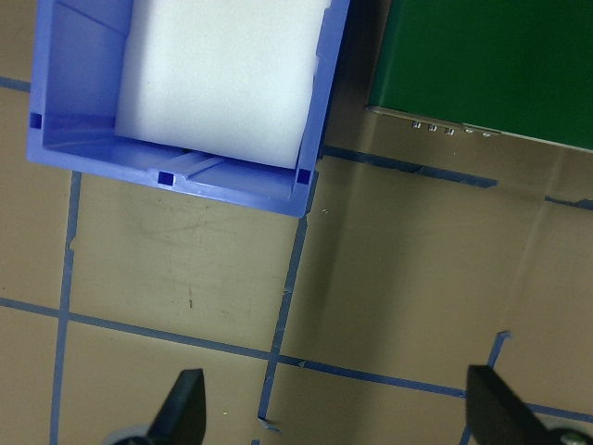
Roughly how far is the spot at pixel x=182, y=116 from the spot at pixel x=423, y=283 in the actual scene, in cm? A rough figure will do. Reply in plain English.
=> Straight-line distance, the spot at pixel x=182, y=116 to the spot at pixel x=423, y=283: 30 centimeters.
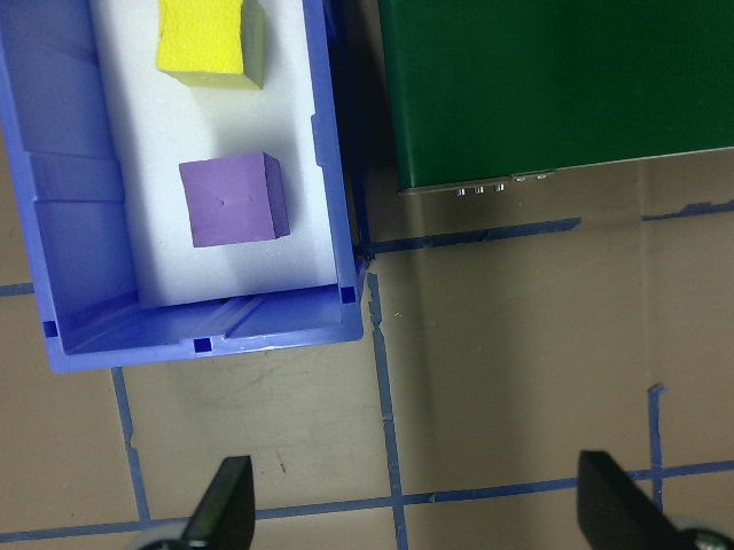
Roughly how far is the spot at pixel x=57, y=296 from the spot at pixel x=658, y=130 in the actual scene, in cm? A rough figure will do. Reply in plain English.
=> Straight-line distance, the spot at pixel x=57, y=296 to the spot at pixel x=658, y=130: 42 centimeters.
